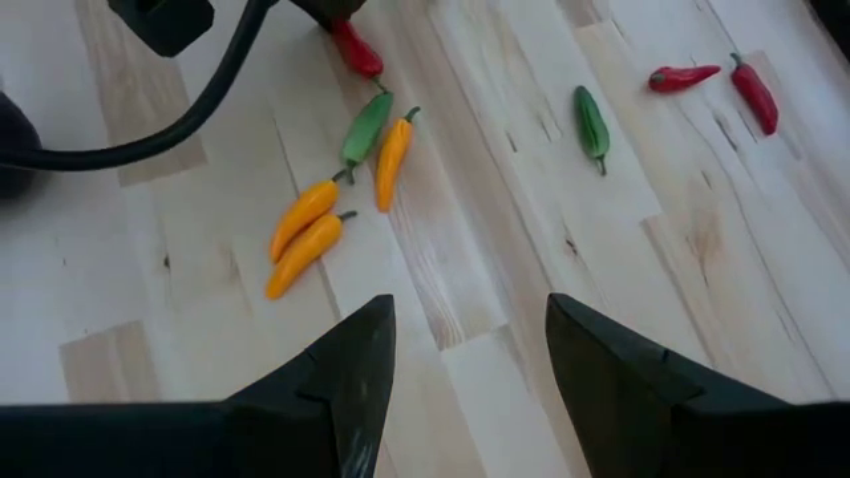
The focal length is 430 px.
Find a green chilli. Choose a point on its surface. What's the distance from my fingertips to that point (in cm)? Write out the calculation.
Where the fingertips would meet: at (471, 315), depth ≈ 10.9 cm
Green chilli: at (594, 134), depth ≈ 27.9 cm
Forward = object depth − fingertip depth = 27.9 − 10.9 = 17.0 cm
Right of the fingertips ≈ 9.6 cm
Down from the fingertips ≈ -8.8 cm
Distance = √(forward² + right² + down²) = √(17.0² + 9.6² + (-8.8)²) = 21.4 cm
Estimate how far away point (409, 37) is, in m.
0.289
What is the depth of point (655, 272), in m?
0.272
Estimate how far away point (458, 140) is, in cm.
27.4
